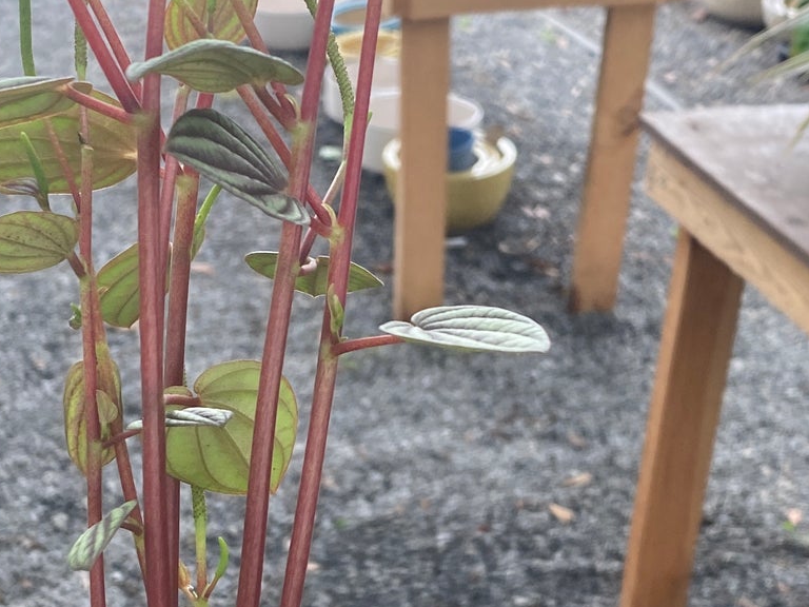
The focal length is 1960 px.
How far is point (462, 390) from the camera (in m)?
3.137
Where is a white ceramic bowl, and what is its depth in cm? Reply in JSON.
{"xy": [392, 122], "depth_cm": 377.1}
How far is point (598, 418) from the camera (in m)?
3.044
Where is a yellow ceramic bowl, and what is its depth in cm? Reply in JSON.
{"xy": [469, 185], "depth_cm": 359.2}
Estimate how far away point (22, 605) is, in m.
2.592
